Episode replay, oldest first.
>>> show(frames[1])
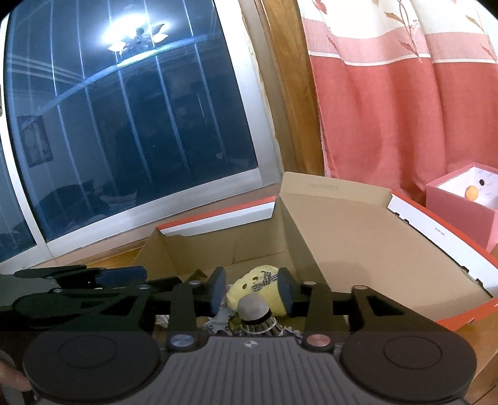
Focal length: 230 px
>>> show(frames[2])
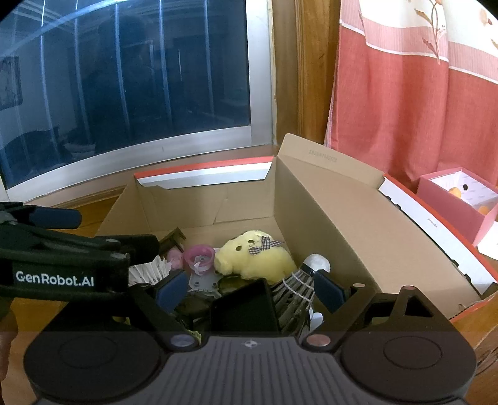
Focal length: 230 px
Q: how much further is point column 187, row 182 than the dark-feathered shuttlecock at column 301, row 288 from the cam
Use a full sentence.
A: In this image, point column 187, row 182 is behind the dark-feathered shuttlecock at column 301, row 288 by roughly 0.174 m.
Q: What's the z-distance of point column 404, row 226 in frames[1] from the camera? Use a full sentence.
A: Point column 404, row 226 in frames[1] lies at roughly 0.344 m from the camera.
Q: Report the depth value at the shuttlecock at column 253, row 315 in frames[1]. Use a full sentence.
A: Seen from the camera, the shuttlecock at column 253, row 315 in frames[1] lies at a depth of 0.169 m.
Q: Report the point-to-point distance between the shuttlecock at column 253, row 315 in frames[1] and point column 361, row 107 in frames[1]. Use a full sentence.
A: The distance from the shuttlecock at column 253, row 315 in frames[1] to point column 361, row 107 in frames[1] is 0.447 m.
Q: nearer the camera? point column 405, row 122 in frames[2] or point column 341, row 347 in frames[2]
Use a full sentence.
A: Of point column 405, row 122 in frames[2] and point column 341, row 347 in frames[2], the camera is closer to point column 341, row 347 in frames[2].
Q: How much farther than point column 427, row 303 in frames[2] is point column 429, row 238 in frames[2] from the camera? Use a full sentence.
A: From the viewpoint, point column 429, row 238 in frames[2] is farther than point column 427, row 303 in frames[2] by approximately 0.226 m.
